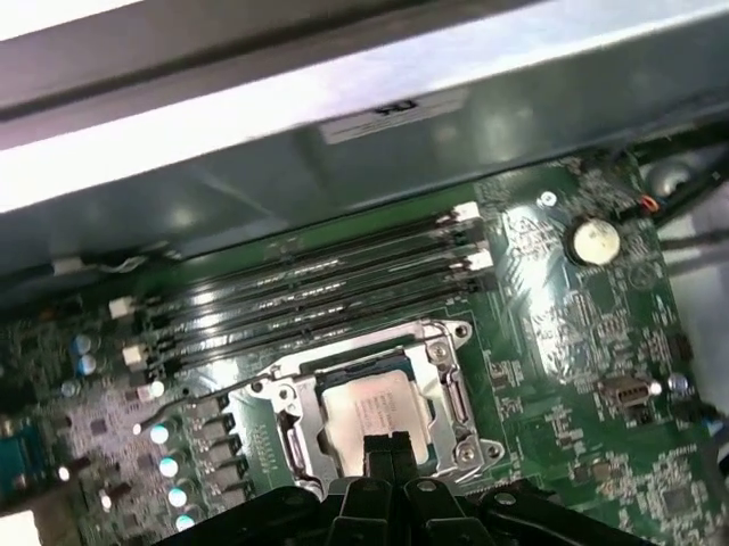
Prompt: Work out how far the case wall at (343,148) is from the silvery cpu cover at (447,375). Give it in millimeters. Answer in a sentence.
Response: It comes to 123 mm.

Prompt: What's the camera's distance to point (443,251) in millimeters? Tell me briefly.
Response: 196 mm or so.

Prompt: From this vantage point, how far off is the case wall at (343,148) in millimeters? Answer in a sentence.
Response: The camera is 106 mm from the case wall at (343,148).

